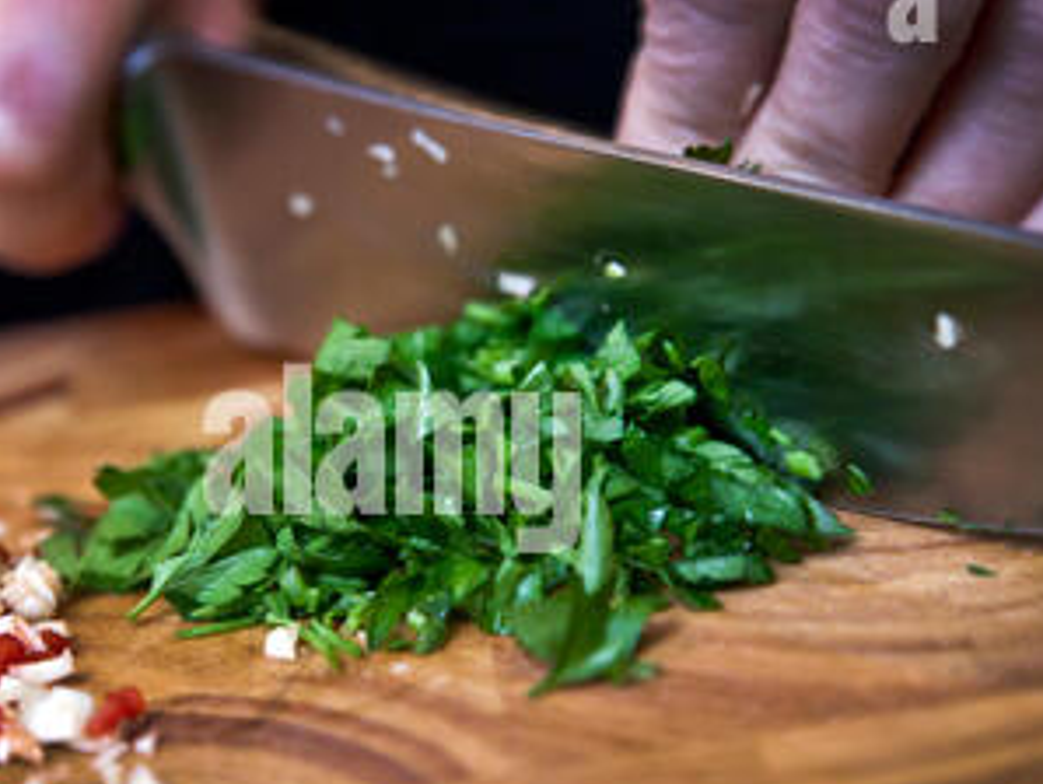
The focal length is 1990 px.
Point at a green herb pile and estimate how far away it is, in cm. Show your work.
Location: (470, 565)
Endpoints: (50, 558), (855, 474)
Size in pixels = √((855 − 50)² + (558 − 474)²) = 809 px
Actual size ≈ 12.0 cm
Depth = focal length × actual size ÷ size in pixels = 1990 × 12.0 ÷ 809 = 29.5 cm
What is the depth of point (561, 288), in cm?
31.5
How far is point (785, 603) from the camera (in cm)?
28.8
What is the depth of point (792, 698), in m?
0.271
